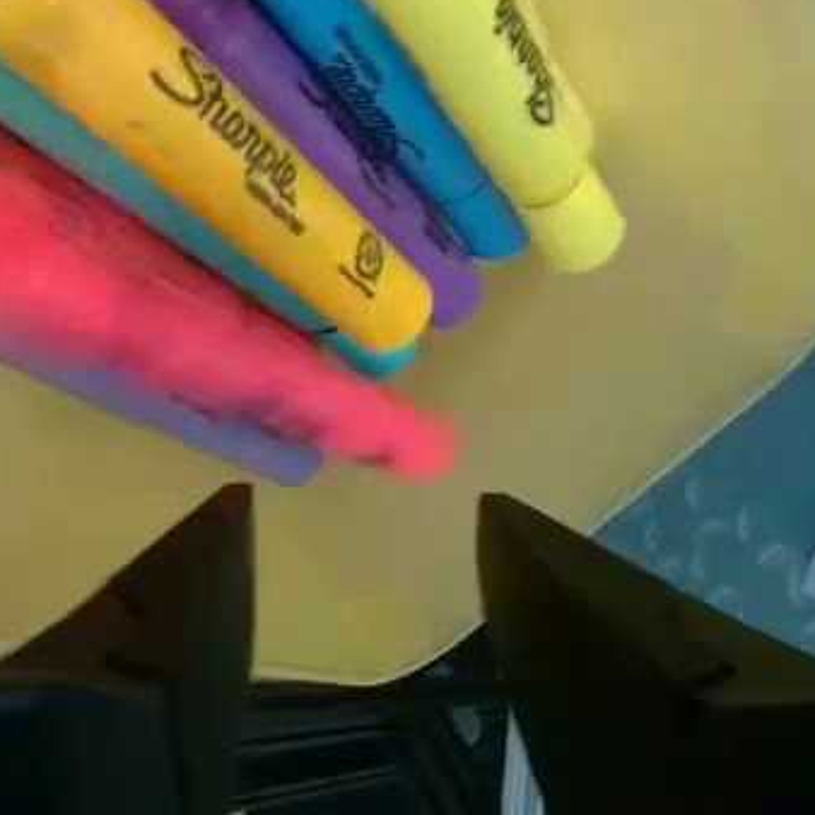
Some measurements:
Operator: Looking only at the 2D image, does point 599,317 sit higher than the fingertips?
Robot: yes
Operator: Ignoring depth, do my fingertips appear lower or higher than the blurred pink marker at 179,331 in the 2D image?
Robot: lower
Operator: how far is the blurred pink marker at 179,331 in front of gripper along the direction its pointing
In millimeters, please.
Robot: 26 mm
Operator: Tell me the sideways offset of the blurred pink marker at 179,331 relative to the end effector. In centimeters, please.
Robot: left by 3.1 cm
